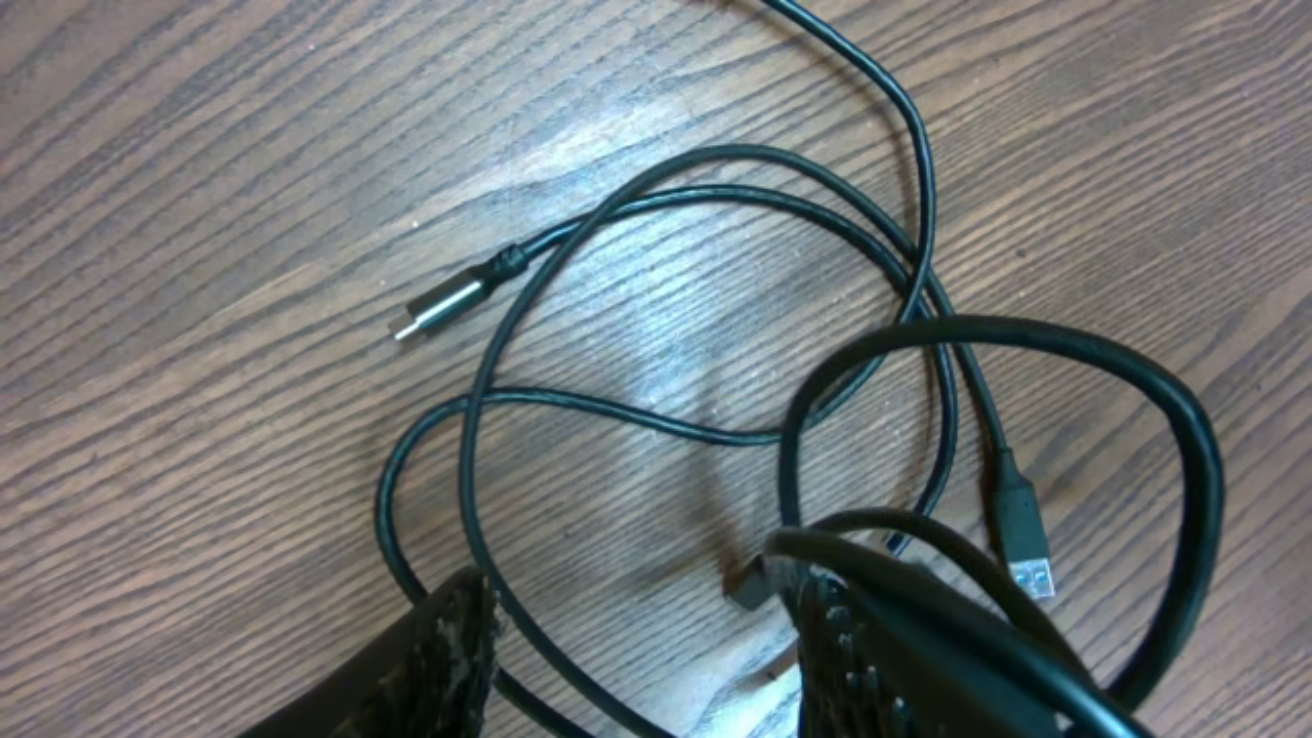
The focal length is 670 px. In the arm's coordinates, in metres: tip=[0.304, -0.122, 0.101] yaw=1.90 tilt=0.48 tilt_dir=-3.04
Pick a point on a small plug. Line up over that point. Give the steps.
Small plug: at (1017, 521)
Where the gripper would land: (611, 484)
Gap right in the picture: about 0.131 m
Gap up in the picture: about -0.013 m
Picture right, in the arm's axes = (cos(yaw), sin(yaw)) = (cos(1.90), sin(1.90)) = (-0.323, 0.946)
Picture up, in the arm's axes = (-sin(yaw), cos(yaw)) = (-0.946, -0.323)
Move = gap right * picture right + gap up * picture up = 0.131 * (-0.323, 0.946) + (-0.013) * (-0.946, -0.323) = (-0.030, 0.128) m
New position = tip + move = (0.304, -0.122) + (-0.030, 0.128) = (0.274, 0.006) m
Length of the move = sqrt((-0.030)^2 + 0.128^2) = 0.131 m
Already lined up (within 0.02 m)? 0.131 >= 0.02, so no
